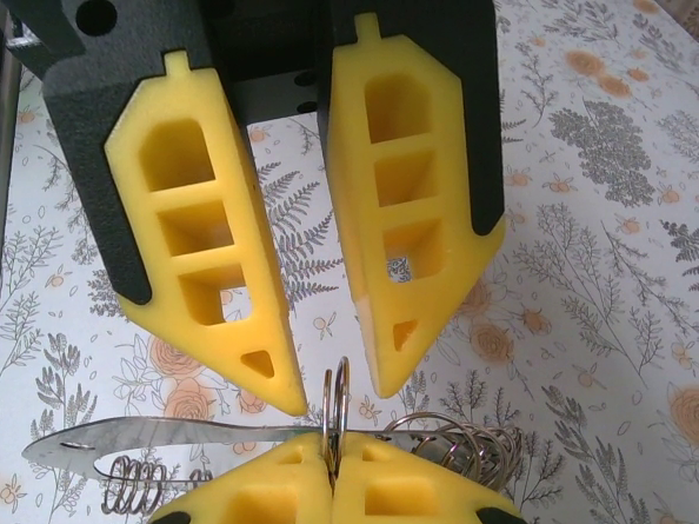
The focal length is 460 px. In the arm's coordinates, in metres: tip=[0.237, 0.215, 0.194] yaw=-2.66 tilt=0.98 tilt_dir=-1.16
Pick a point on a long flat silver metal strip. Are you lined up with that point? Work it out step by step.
Long flat silver metal strip: pixel (146, 442)
Spot straight below the gripper: (297, 517)
Offset right in the picture ≈ -0.087 m
Offset up in the picture ≈ 0.039 m
Picture right, in the arm's axes = (cos(yaw), sin(yaw)) = (cos(-2.66), sin(-2.66)) = (-0.886, -0.463)
Picture up, in the arm's axes = (-sin(yaw), cos(yaw)) = (0.463, -0.886)
Move = offset right * picture right + offset up * picture up = -0.087 * (-0.886, -0.463) + 0.039 * (0.463, -0.886) = (0.095, 0.006) m
New position = tip + move = (0.237, 0.215) + (0.095, 0.006) = (0.332, 0.221) m
Length of the move = sqrt(0.095^2 + 0.006^2) = 0.095 m
Lined up (within 0.02 m)? 0.095 >= 0.02, so no
